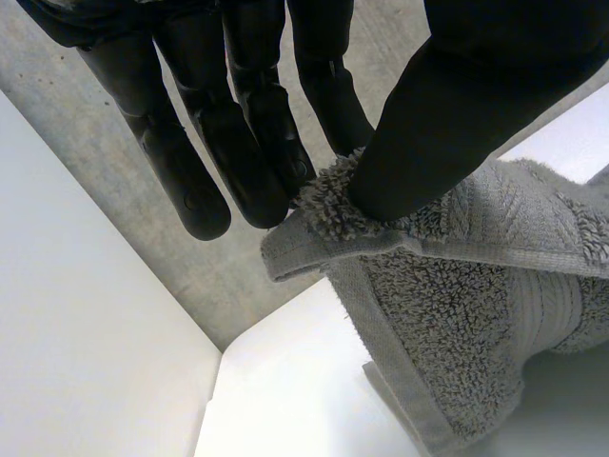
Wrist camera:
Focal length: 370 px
Q1. Which one is deeper in the image, point 91,372 or point 211,277?
A1. Point 211,277 is further away.

Q2. Can you tell how far point 50,435 is from the camera?
A2. The depth is 33.0 centimeters.

Q3. Depth of point 8,305 from the viewer?
A3. The depth is 37.2 centimeters.

Q4. Camera-wise, point 113,342 or point 358,370, which is closer?
A4. That's point 358,370.

